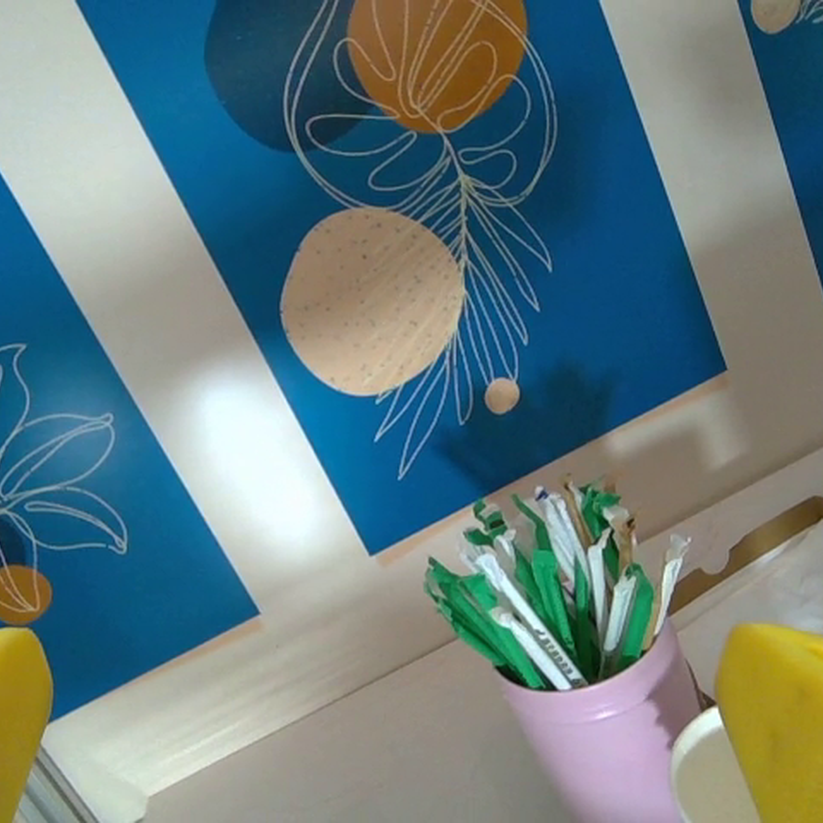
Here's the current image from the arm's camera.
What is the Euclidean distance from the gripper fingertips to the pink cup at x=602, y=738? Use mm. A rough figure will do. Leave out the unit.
332
